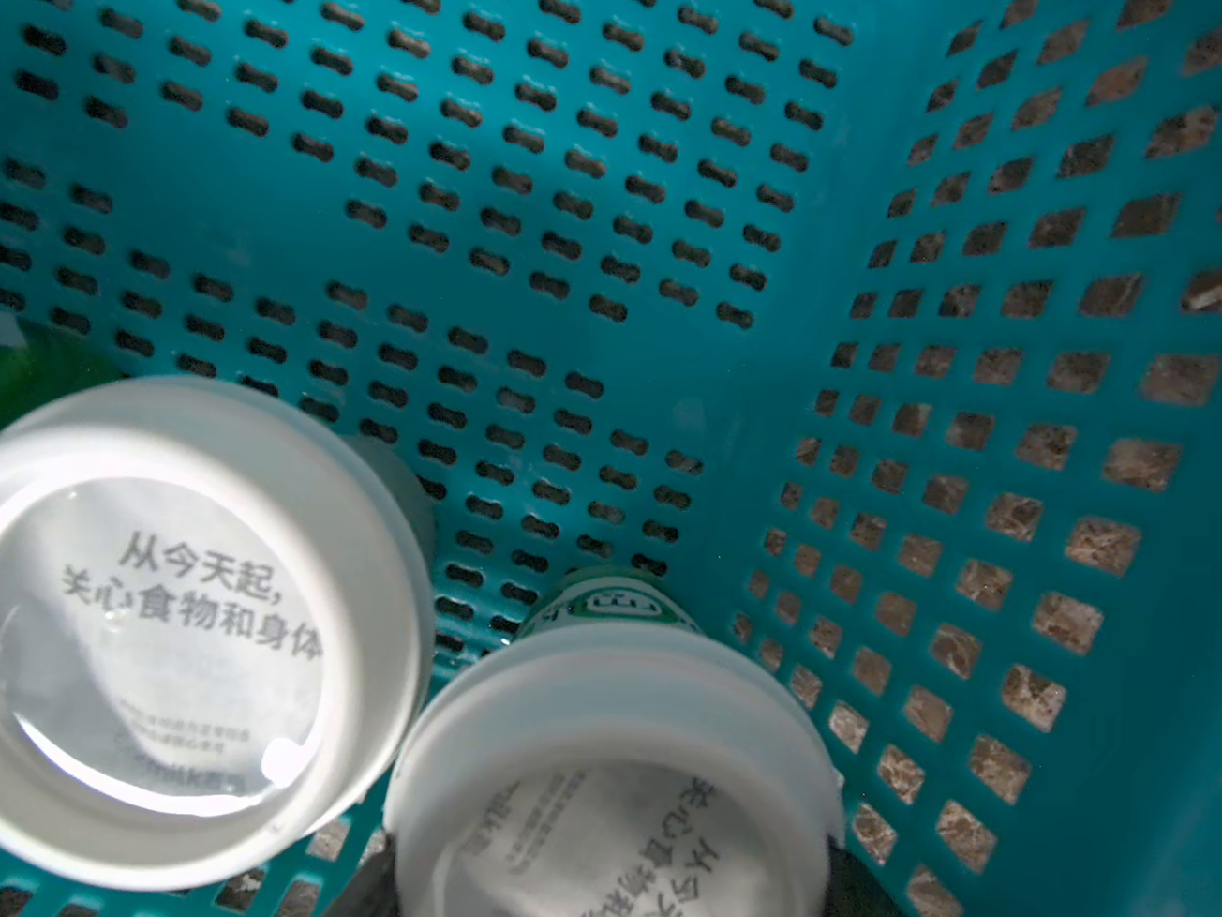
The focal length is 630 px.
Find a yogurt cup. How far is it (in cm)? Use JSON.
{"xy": [614, 805], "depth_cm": 9.1}
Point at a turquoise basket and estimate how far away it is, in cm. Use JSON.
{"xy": [939, 293], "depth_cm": 12.0}
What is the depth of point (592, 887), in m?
0.094
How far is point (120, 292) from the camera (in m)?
0.150
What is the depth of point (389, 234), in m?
0.150
